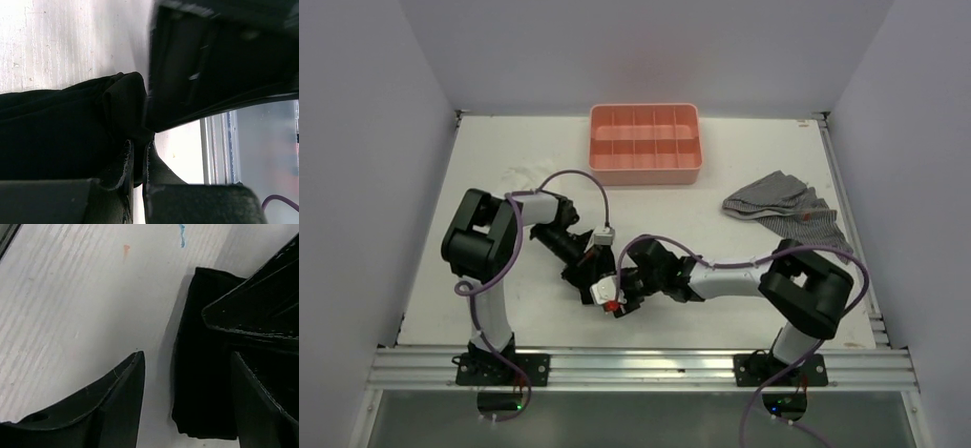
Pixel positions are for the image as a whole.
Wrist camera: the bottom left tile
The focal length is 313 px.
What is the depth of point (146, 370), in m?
0.18
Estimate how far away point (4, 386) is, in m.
0.15
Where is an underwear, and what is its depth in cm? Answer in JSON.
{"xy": [201, 374], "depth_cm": 18.0}
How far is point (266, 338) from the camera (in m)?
0.15
